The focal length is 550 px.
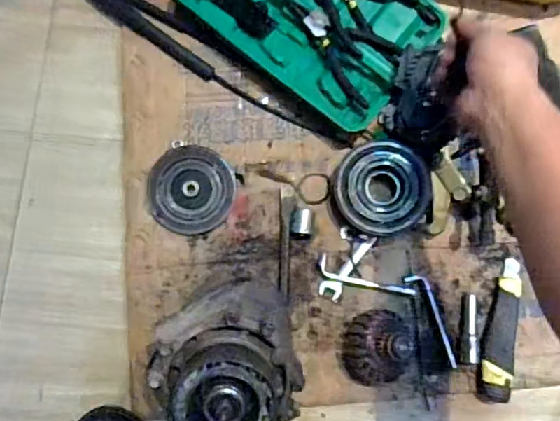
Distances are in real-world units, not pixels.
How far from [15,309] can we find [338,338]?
38.2 cm

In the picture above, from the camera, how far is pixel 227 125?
0.69 m

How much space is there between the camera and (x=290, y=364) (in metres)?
0.52

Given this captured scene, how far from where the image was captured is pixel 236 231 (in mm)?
675

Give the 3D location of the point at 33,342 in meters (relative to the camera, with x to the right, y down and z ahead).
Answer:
(-0.286, 0.153, 0.683)

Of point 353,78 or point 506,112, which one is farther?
point 353,78

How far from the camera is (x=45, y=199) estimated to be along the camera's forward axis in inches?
27.68

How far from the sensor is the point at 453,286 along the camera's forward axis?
0.66 metres

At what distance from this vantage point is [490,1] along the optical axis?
2.316 ft

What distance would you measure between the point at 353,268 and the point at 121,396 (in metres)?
0.30

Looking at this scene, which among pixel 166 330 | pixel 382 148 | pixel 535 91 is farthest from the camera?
pixel 382 148

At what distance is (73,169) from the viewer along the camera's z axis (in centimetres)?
70.2

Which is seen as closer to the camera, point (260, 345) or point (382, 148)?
point (260, 345)

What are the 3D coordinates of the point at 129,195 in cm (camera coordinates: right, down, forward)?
(-17.7, -1.9, 67.6)

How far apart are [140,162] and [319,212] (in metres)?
0.22

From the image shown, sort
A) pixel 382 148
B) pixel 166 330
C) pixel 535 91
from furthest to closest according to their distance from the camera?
1. pixel 382 148
2. pixel 166 330
3. pixel 535 91

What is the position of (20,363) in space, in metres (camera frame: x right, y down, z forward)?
(-0.298, 0.176, 0.676)

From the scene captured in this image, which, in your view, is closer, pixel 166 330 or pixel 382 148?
pixel 166 330

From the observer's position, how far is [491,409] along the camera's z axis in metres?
0.65

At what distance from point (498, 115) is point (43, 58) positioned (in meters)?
0.57

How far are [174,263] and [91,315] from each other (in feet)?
0.39

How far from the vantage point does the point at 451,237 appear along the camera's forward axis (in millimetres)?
663

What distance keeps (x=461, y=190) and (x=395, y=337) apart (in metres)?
0.19
